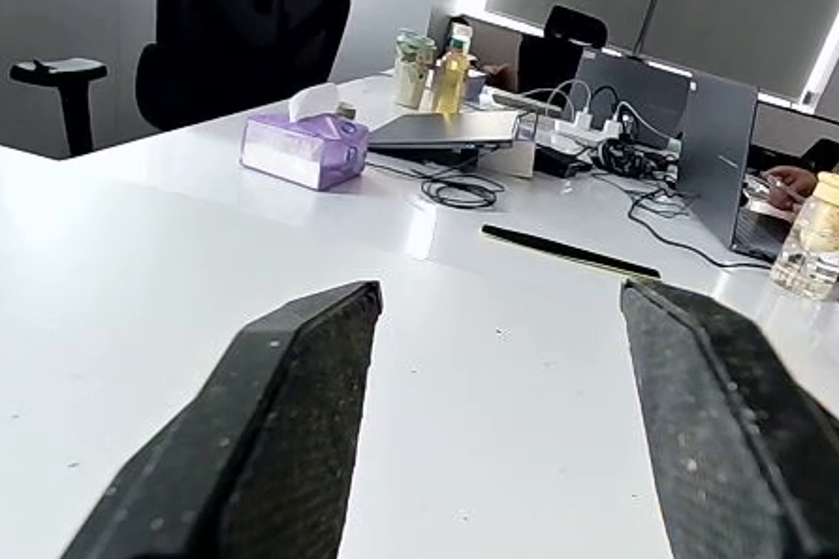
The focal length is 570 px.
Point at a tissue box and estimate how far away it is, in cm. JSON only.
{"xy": [318, 151], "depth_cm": 61.3}
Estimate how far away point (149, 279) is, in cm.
38.3
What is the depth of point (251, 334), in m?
0.073
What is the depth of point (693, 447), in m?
0.070
